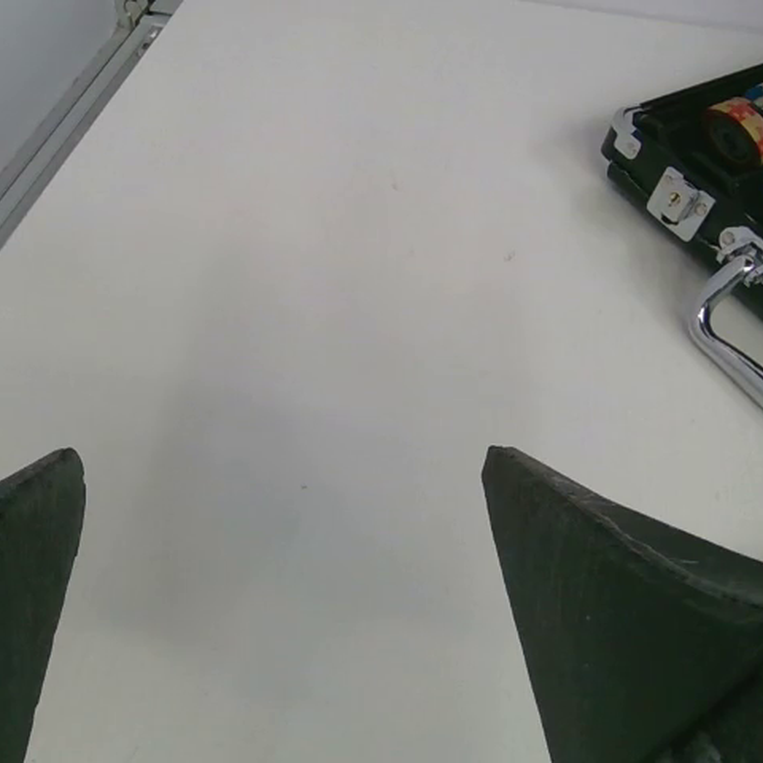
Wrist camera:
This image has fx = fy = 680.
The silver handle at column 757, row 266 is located 9.9 in from the end effector's fingertips.
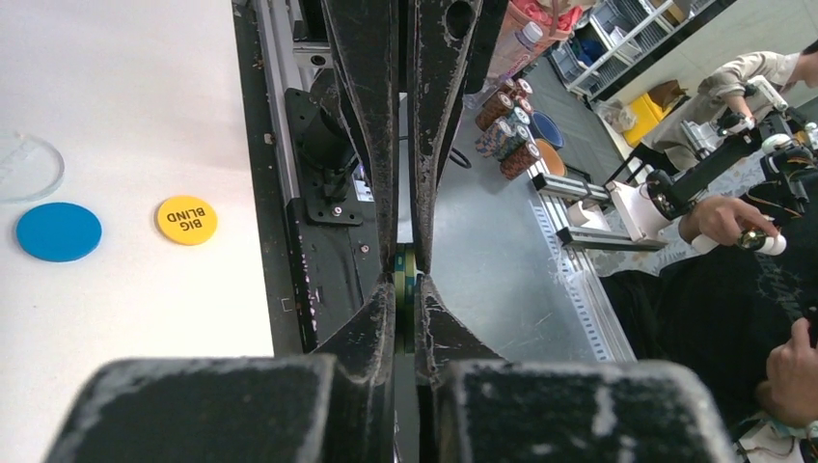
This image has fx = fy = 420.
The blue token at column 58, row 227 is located 12.7 in from the end effector's fingertips.
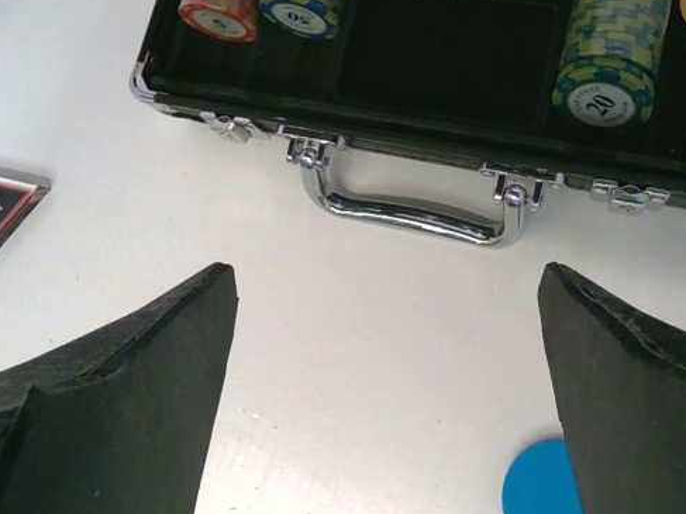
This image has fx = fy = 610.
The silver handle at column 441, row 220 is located 5.2 in from the end effector's fingertips.
